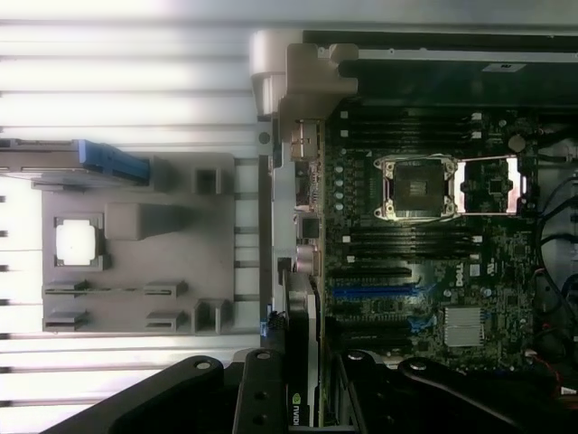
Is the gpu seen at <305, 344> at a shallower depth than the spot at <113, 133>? yes
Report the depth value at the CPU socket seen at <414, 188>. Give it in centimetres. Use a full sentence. The CPU socket seen at <414, 188> is at a depth of 40.2 centimeters.
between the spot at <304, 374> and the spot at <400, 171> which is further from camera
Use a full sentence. Of the spot at <304, 374> and the spot at <400, 171>, the one with the larger depth is the spot at <400, 171>.
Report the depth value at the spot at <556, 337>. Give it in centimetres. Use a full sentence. From the lens, the spot at <556, 337> is about 40.8 centimeters away.
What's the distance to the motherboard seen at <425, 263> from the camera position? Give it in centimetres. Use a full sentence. Along the camera's viewing axis, the motherboard seen at <425, 263> is 40.6 centimeters out.
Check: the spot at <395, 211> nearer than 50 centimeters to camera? yes
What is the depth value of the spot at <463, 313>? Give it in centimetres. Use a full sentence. From the lens, the spot at <463, 313> is about 40.4 centimeters away.
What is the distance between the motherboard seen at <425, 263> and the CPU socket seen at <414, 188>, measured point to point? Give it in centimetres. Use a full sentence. The distance from the motherboard seen at <425, 263> to the CPU socket seen at <414, 188> is 8.7 centimeters.
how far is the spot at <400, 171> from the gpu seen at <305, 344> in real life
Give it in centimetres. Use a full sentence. A string stretched from the gpu seen at <305, 344> to the spot at <400, 171> would measure 31.1 centimeters.
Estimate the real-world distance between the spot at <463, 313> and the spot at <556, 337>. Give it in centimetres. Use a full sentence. A straight line from the spot at <463, 313> to the spot at <556, 337> would be 11.5 centimeters long.
